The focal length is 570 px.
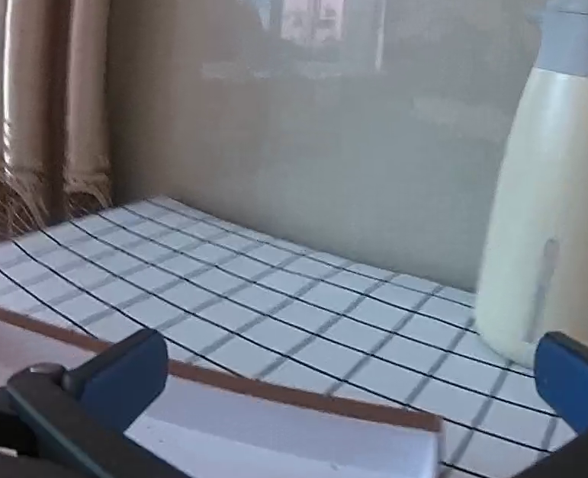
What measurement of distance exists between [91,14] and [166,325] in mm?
441

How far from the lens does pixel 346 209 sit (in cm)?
59.7

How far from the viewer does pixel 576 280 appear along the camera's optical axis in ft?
1.18

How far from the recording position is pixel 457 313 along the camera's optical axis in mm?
482

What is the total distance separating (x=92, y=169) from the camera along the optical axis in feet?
2.41

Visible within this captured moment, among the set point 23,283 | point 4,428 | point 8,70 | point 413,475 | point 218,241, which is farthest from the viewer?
point 8,70

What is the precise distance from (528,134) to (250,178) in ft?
1.19

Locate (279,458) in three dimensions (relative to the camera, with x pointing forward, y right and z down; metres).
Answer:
(0.305, -0.010, 0.124)

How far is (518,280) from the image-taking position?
385 millimetres

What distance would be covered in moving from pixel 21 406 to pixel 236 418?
0.24 meters

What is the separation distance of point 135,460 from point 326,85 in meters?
0.55

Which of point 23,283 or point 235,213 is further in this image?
point 235,213

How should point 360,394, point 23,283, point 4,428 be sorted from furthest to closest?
point 23,283, point 360,394, point 4,428

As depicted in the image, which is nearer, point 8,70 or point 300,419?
point 300,419

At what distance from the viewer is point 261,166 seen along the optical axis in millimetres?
648

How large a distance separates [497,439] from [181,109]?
0.55 meters

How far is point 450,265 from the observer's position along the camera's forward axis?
54.4 cm

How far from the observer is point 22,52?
2.114ft

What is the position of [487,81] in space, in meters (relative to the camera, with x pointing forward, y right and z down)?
(0.480, 0.174, -0.142)

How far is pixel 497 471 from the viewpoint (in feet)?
0.98

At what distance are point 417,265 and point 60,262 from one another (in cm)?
35.4

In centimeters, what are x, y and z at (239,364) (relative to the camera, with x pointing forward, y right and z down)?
(39.7, -4.0, 8.9)
